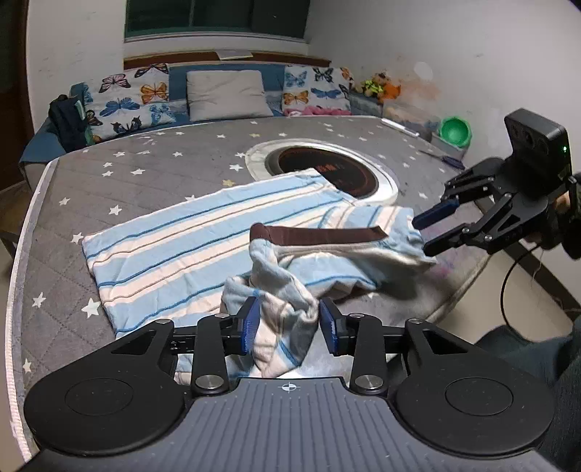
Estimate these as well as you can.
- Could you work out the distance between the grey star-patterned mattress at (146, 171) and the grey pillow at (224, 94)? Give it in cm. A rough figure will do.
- 154 centimetres.
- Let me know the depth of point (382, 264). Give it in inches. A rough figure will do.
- 10 inches.
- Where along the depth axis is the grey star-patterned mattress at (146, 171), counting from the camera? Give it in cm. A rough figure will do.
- 45 centimetres.
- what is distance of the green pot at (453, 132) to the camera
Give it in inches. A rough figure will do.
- 65 inches.
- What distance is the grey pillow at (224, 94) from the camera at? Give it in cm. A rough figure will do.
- 169 centimetres.
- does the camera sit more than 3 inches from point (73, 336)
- Yep.
